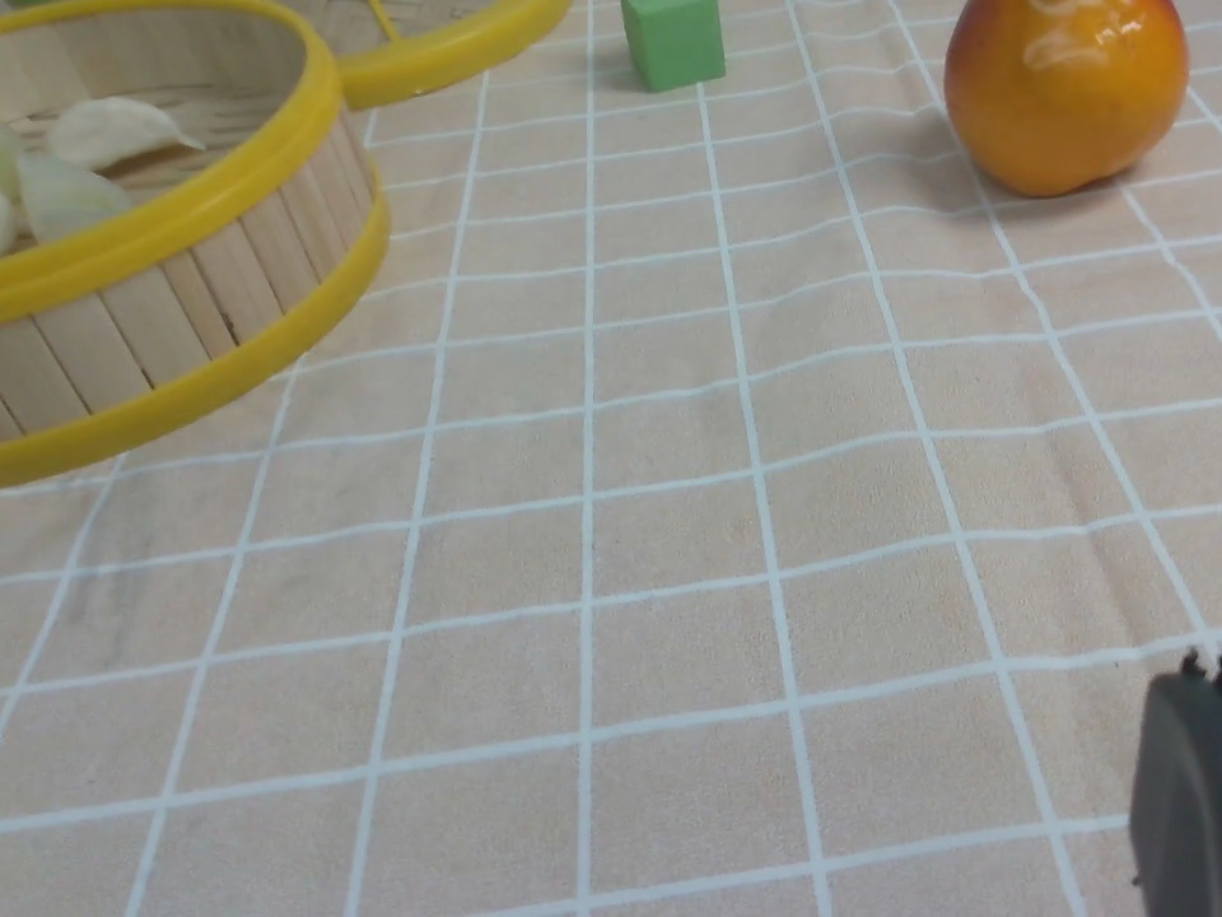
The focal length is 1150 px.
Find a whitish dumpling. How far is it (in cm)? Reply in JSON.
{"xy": [113, 129], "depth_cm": 42.4}
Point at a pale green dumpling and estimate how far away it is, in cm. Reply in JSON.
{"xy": [74, 199], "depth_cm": 38.0}
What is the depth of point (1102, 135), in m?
0.38
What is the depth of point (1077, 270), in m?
0.37
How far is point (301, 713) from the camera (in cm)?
27.8
